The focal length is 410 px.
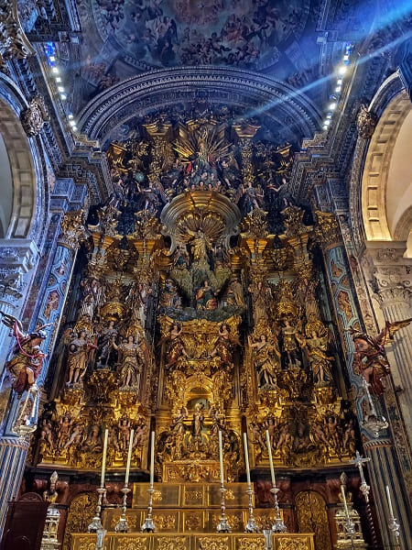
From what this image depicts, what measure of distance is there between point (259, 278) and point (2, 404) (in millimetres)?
7229

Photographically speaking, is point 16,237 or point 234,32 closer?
point 16,237

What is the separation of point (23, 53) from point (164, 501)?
838cm

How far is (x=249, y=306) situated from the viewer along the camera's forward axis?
11688 mm

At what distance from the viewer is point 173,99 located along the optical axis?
1609 cm

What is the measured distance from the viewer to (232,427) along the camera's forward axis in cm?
992

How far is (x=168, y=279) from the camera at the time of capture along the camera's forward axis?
12.6m

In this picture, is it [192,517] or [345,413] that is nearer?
[192,517]

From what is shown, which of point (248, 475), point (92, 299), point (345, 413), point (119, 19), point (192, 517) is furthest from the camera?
point (119, 19)

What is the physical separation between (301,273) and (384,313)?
3115 millimetres

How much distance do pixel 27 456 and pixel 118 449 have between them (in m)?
1.86

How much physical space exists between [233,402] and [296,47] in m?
13.1

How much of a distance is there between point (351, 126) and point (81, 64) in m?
9.49

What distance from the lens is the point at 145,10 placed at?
15.9 metres

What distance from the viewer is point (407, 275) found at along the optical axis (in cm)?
923

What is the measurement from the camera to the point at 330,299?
10.8 metres

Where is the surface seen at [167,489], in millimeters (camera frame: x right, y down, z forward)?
(-747, 4102, 7840)

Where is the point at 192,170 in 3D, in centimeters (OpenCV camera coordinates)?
(-48, -375, 1473)

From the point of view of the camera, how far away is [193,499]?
7.70m

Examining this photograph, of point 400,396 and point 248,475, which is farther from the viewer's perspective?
point 400,396

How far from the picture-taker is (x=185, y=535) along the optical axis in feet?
19.8

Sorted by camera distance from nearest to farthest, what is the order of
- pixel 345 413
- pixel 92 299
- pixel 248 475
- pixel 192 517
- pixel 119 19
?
pixel 248 475
pixel 192 517
pixel 345 413
pixel 92 299
pixel 119 19

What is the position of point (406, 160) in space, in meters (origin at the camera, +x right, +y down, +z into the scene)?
(4.95, -2.81, 10.07)
